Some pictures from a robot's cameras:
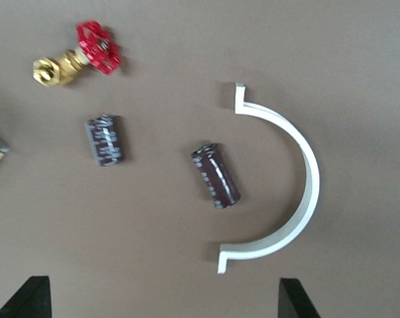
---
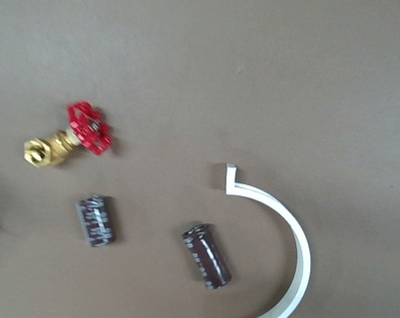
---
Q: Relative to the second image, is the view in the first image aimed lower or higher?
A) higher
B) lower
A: B
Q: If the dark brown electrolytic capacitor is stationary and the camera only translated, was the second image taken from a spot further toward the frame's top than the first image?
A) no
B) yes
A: B
